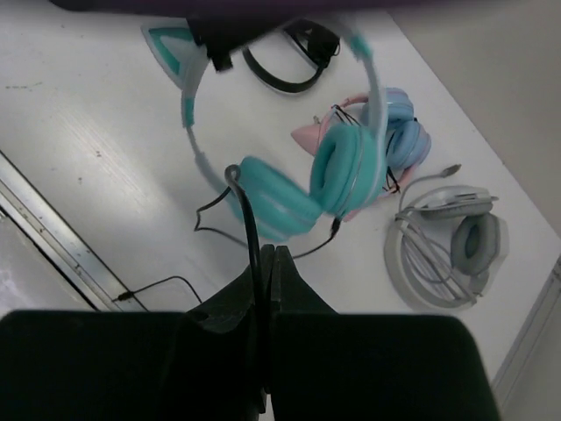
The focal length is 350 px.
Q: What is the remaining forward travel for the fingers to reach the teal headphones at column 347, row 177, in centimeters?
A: 12.8 cm.
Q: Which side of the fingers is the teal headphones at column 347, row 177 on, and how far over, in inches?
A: Right: 2.2 in.
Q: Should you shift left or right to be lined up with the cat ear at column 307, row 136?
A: Right.
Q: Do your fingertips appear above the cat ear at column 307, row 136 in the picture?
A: No.
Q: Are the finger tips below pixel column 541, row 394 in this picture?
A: No.
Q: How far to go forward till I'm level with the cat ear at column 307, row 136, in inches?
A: 14.4 in.
